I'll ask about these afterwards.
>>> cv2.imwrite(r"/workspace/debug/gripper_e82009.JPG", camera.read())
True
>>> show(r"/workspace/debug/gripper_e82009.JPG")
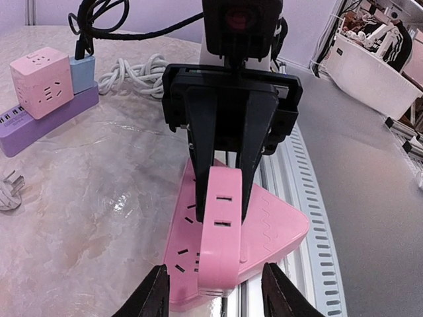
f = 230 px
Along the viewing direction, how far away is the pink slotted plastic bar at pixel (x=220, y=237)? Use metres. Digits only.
0.09
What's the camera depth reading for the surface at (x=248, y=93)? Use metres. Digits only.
0.14
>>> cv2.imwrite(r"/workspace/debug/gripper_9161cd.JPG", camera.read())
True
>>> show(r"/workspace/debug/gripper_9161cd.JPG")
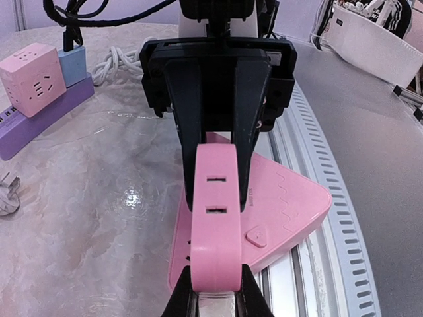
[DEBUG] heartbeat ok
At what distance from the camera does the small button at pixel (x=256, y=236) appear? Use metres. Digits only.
0.14
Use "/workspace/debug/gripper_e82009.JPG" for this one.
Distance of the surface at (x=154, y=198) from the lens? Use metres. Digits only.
0.22
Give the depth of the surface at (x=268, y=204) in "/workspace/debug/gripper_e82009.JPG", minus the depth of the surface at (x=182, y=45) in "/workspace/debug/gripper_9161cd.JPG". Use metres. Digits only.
0.06
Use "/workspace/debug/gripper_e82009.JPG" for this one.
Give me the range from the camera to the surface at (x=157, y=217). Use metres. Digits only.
0.21
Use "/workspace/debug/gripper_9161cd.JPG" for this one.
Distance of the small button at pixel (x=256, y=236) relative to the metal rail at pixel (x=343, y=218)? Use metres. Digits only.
0.13
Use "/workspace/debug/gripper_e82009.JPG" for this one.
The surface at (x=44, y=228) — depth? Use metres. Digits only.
0.17
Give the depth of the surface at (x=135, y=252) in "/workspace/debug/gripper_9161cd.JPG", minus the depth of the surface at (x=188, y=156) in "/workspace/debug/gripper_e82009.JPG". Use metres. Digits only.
-0.11
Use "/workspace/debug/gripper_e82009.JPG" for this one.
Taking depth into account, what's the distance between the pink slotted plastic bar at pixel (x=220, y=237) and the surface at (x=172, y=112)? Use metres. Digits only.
0.11
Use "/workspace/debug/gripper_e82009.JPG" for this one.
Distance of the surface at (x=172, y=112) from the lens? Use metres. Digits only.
0.18
